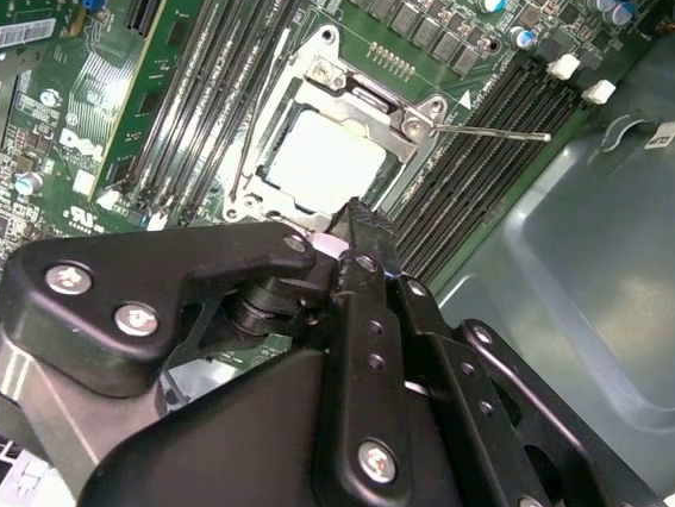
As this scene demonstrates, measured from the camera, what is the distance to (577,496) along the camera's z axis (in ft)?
0.282

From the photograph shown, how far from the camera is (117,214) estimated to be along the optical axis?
0.234m

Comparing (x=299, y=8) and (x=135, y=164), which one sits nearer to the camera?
(x=299, y=8)

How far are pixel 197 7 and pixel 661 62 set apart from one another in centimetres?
18.6

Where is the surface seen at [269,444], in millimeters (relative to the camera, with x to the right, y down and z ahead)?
(-9, 27, 65)

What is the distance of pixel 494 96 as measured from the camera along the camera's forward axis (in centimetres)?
20.6

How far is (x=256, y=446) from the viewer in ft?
0.210

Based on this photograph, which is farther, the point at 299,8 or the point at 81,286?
the point at 299,8

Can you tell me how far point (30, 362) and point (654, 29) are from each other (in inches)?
9.53

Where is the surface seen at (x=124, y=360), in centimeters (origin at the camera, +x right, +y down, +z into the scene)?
(-2.9, 1.5, 6.3)

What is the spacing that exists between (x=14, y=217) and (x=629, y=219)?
10.90 inches

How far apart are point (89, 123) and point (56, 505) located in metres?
0.184

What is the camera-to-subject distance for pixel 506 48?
199 mm

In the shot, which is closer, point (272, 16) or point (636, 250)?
point (636, 250)

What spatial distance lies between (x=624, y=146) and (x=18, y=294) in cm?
21.4

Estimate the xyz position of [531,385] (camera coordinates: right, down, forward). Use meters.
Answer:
(0.044, 0.030, 0.107)

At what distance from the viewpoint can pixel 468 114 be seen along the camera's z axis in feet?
0.700

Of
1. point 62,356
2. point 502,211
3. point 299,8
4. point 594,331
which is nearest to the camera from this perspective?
point 62,356

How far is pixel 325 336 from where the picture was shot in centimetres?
9.5

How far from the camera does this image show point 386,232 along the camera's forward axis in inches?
6.05

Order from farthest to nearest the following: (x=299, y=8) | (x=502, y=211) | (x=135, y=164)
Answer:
1. (x=502, y=211)
2. (x=135, y=164)
3. (x=299, y=8)

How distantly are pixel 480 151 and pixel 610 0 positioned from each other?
74 mm

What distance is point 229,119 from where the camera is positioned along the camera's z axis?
20.9 centimetres
